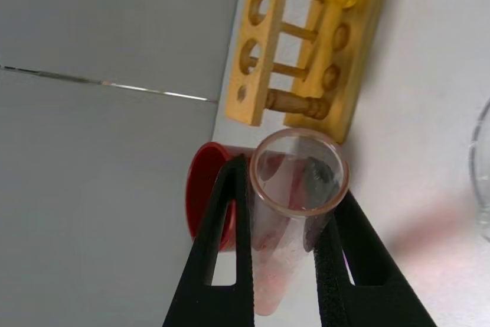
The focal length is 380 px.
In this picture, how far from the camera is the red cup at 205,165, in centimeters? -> 30.9 centimeters
